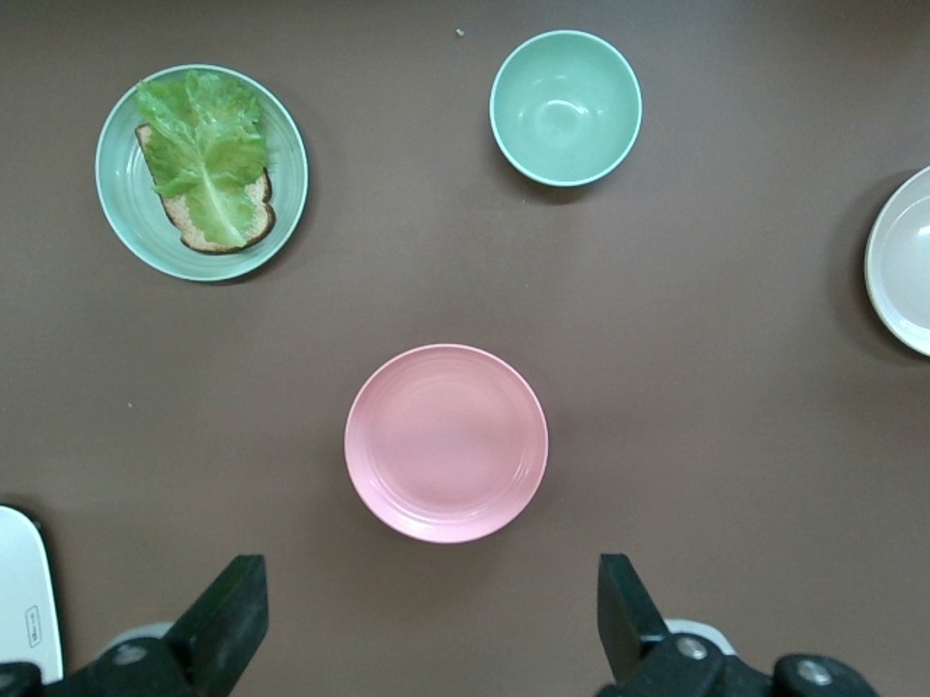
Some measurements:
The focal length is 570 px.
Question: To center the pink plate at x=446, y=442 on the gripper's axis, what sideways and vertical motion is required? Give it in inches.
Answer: It's 0.5 inches to the left and 2.4 inches down in the gripper's frame.

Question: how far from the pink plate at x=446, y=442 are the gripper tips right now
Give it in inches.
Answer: The pink plate at x=446, y=442 is 16.0 inches away.

